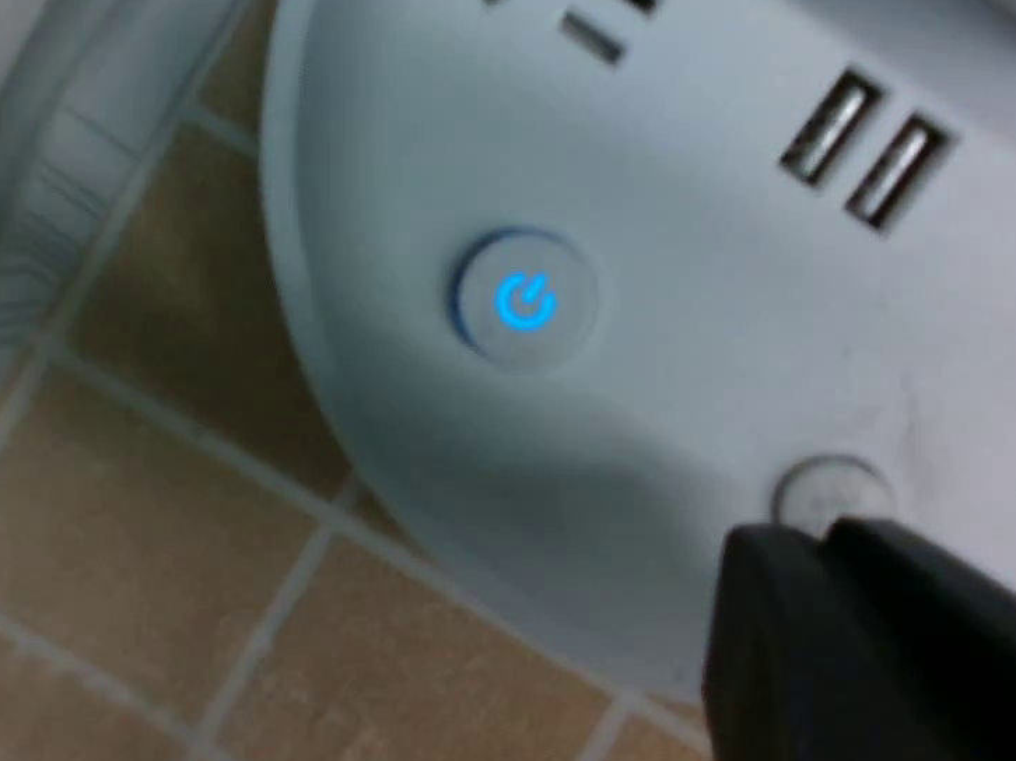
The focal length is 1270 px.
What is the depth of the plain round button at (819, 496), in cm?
14.2
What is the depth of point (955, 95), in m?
0.138
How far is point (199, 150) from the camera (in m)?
0.175
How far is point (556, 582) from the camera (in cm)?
15.0
